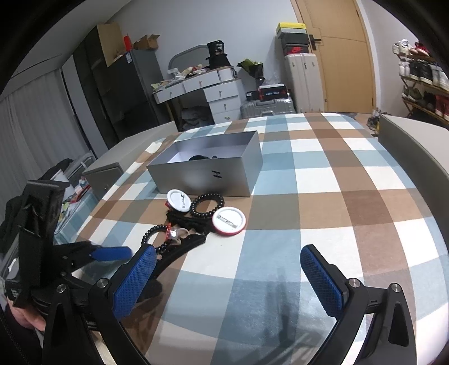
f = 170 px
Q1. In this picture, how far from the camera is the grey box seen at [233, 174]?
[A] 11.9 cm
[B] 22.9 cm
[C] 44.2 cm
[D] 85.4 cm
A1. B

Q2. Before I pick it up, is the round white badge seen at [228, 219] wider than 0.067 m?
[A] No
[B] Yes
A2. A

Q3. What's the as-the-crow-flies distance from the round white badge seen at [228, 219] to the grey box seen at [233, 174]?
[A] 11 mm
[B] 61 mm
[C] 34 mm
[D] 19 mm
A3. B

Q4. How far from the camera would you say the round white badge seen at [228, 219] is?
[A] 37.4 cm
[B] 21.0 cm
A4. B

